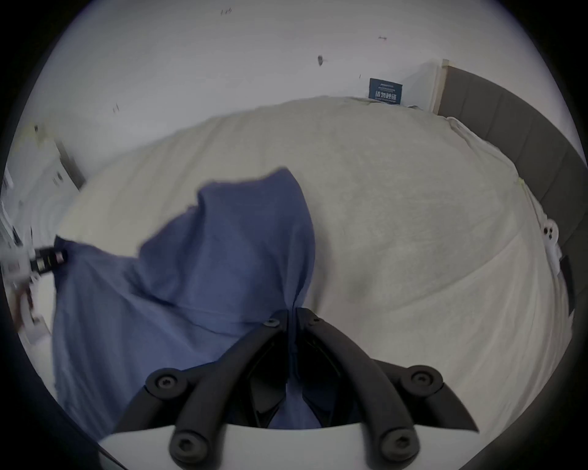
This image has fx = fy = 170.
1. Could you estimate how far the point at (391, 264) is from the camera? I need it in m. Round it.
Roughly 0.14 m.
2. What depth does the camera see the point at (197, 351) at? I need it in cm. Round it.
Roughly 11 cm.
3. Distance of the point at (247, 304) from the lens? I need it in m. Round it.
Roughly 0.13 m.
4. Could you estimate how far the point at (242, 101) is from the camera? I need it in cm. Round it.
Roughly 56 cm.
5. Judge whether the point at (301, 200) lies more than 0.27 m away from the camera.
No.
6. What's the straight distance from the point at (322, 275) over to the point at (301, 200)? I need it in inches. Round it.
Roughly 3 in.
